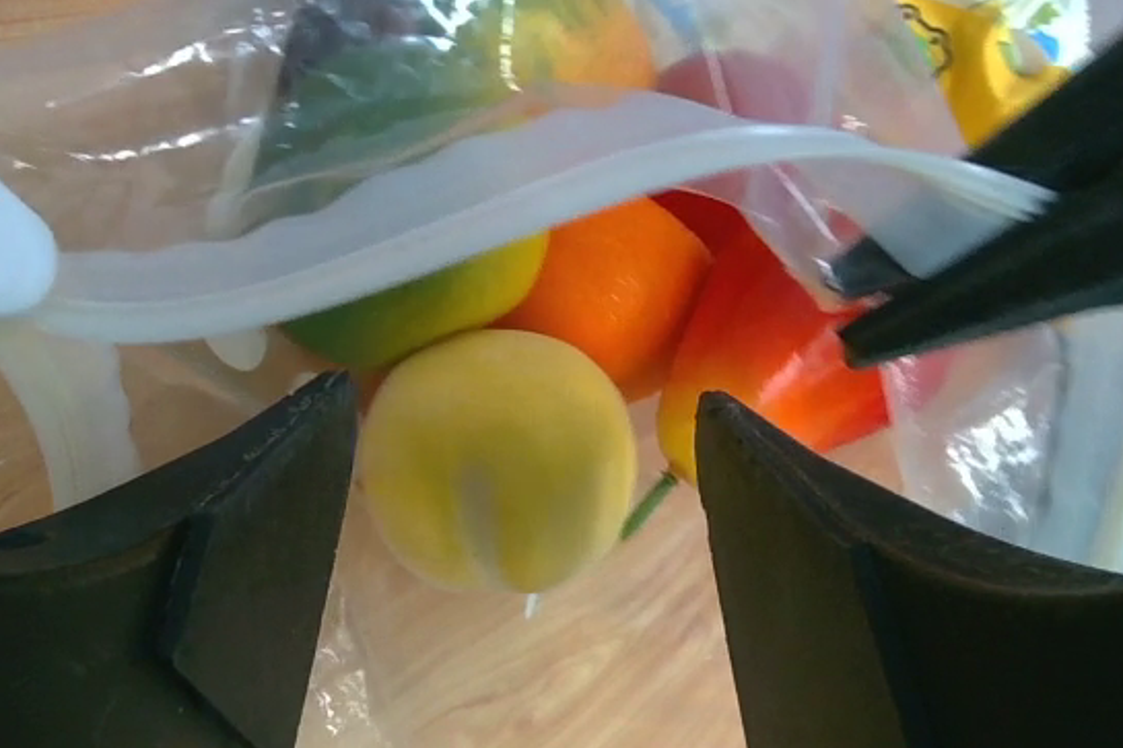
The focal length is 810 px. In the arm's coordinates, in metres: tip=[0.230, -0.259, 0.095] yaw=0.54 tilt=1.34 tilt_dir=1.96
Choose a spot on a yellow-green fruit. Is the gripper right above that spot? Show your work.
Yellow-green fruit: pixel (495, 435)
Spot straight below the gripper: (486, 420)
Gap right in the picture ≈ 0.002 m
Gap up in the picture ≈ -0.002 m
Picture right, in the arm's axes = (cos(yaw), sin(yaw)) = (cos(0.54), sin(0.54)) = (0.858, 0.514)
Picture up, in the arm's axes = (-sin(yaw), cos(yaw)) = (-0.514, 0.858)
Move = gap right × picture right + gap up × picture up = 0.002 × (0.858, 0.514) + (-0.002) × (-0.514, 0.858) = (0.003, -0.001) m
Target = tip + move = (0.230, -0.259) + (0.003, -0.001) = (0.233, -0.260) m
Length of the move = √(0.003² + (-0.001)²) = 0.003 m
Lined up (within 0.02 m)? 0.003 < 0.02, so yes
